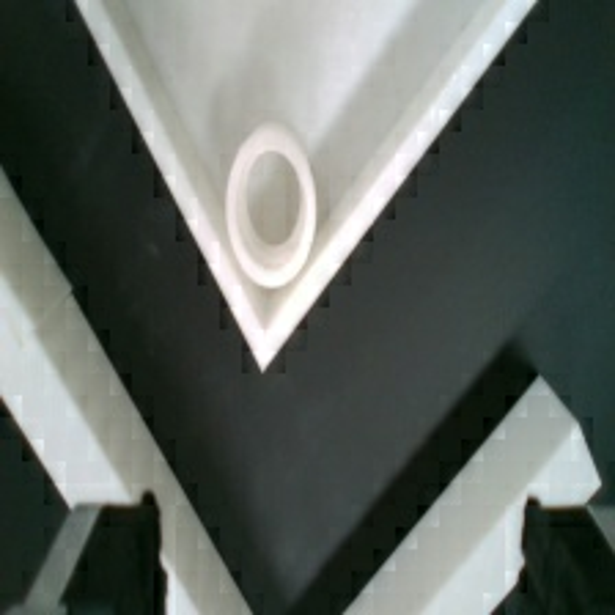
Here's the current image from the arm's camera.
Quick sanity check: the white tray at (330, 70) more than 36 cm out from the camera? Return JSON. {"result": false}
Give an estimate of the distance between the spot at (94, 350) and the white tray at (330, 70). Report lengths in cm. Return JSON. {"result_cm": 12.6}
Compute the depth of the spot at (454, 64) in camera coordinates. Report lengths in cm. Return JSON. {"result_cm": 17.1}
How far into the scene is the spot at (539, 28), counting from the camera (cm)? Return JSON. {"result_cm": 18.8}
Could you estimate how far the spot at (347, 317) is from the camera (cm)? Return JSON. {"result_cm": 20.6}
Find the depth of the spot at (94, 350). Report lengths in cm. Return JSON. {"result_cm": 19.6}
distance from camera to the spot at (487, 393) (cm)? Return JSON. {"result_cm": 21.6}
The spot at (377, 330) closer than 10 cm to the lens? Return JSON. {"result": false}
